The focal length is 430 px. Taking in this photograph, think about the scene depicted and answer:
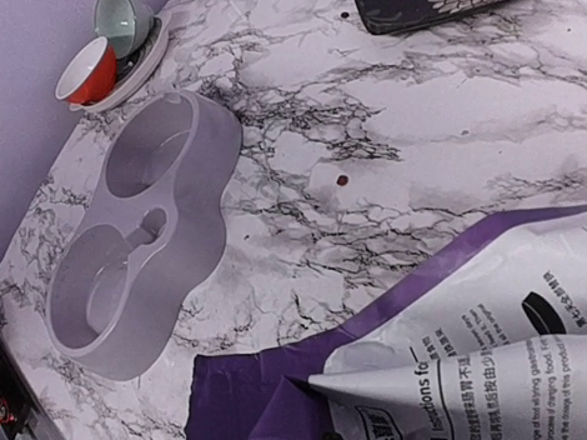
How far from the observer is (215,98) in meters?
0.481

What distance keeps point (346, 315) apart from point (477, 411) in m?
0.203

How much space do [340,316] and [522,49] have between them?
0.911ft

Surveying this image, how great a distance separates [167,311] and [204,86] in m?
0.280

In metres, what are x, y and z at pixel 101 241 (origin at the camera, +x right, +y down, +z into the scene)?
(-0.196, 0.021, 0.410)

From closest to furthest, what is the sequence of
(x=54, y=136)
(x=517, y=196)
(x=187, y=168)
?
(x=517, y=196)
(x=187, y=168)
(x=54, y=136)

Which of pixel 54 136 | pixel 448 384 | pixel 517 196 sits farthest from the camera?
pixel 54 136

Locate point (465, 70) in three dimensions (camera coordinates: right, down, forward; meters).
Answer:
(0.148, -0.131, 0.340)

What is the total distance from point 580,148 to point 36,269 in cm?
63.1

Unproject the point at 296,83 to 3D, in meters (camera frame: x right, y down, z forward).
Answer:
(0.002, -0.140, 0.427)

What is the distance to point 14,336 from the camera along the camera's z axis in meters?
0.489

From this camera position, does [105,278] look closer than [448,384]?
No

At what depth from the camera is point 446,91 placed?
340mm

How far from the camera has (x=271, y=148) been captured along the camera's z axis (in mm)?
402

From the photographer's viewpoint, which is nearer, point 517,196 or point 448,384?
point 448,384

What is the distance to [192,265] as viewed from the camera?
359 mm

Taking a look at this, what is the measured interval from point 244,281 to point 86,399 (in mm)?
216

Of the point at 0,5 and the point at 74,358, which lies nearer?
the point at 74,358

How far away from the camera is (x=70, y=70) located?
605 mm

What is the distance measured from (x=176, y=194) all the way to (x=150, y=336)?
0.125 metres

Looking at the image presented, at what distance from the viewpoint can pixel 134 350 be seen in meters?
0.344

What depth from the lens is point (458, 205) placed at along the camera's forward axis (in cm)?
29.2

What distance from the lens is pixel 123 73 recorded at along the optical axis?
605mm
